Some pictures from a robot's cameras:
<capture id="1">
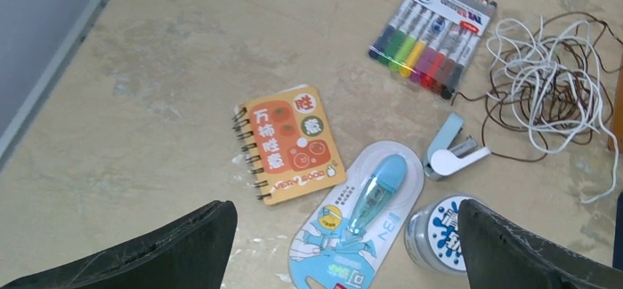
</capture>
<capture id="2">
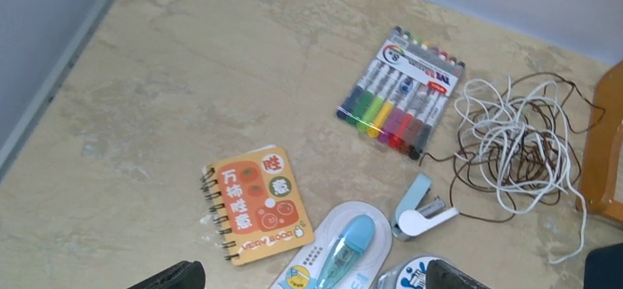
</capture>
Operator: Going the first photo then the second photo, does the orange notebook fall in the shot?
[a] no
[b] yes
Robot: b
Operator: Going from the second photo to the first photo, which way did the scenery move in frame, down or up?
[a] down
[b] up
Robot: b
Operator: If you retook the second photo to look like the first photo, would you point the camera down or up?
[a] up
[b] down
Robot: b
